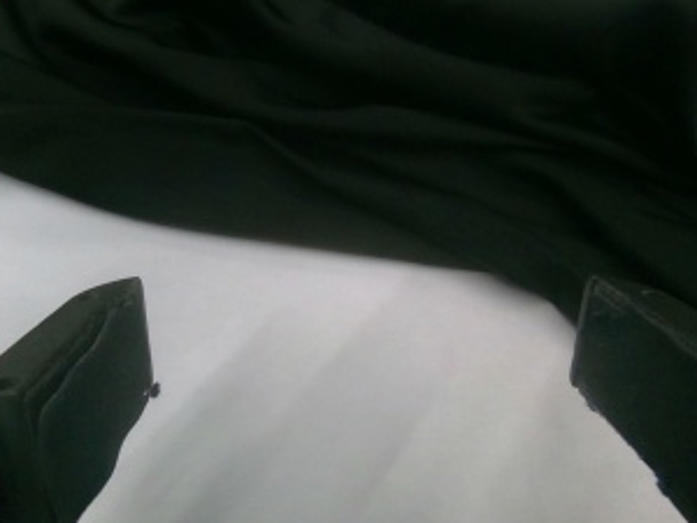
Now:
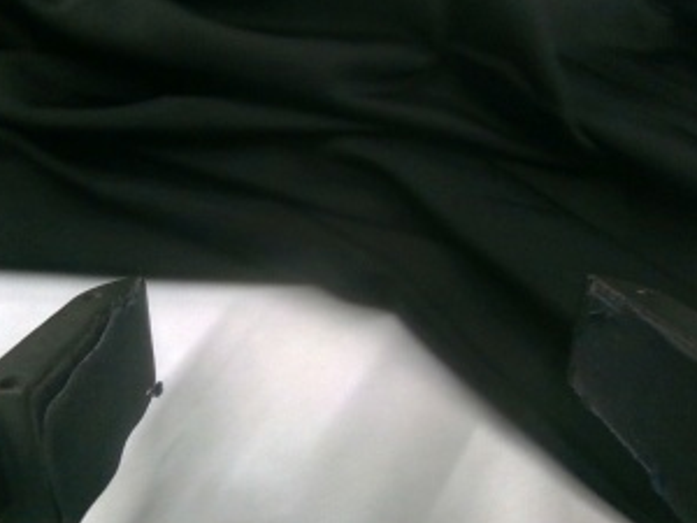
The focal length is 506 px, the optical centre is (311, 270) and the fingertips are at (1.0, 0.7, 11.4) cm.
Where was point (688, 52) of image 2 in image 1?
out of view
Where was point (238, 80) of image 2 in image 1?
[428, 99]
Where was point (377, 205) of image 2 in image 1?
[544, 211]
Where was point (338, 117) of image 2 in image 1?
[515, 134]
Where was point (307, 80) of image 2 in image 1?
[488, 104]
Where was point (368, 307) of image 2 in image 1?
[531, 295]
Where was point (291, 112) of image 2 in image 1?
[471, 130]
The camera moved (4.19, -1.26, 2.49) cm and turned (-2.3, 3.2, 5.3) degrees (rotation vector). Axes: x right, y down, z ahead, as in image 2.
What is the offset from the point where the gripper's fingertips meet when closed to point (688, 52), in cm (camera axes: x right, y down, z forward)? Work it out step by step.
In image 1: out of view, so can't triangulate
Depth ~ 17.6 cm
Right of the camera ~ 13.3 cm
Down from the camera ~ -7.7 cm
Offset = (right, down, depth) - fingertips = (13.3, -7.7, 17.6) - (1.0, 0.7, 11.4) = (12.3, -8.4, 6.2) cm
Between the fingers? no
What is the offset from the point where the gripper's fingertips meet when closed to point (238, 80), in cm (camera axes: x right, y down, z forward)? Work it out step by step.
In image 1: (428, 99)
Lens distortion: small
With the camera's turn undone = (428, 99) rotated by (2.3, -3.2, -5.3) degrees = (383, 69)
Shift in x = 383 - 238 = 145 px
Pixels from centre = 383 - 311 = 72 px
Depth = (focal length * move right - pixels from centre * move ahead) / shift = (506 * 4.19 - 72 * 2.49) / 145 = (2120.14 - 179.28) / 145 = 1940.86 / 145 = 13.4 cm
Right of the camera = (x - centre x) * depth / focal length = (238 - 311) * 13.4 / 506 = -1.9 cm
Down from the camera = (y - centre y) * depth / focal length = (80 - 270) * 13.4 / 506 = -5.0 cm
Offset = (right, down, depth) - fingertips = (-1.9, -5.0, 13.4) - (1.0, 0.7, 11.4) = (-2.9, -5.7, 2.0) cm
Between the fingers? no
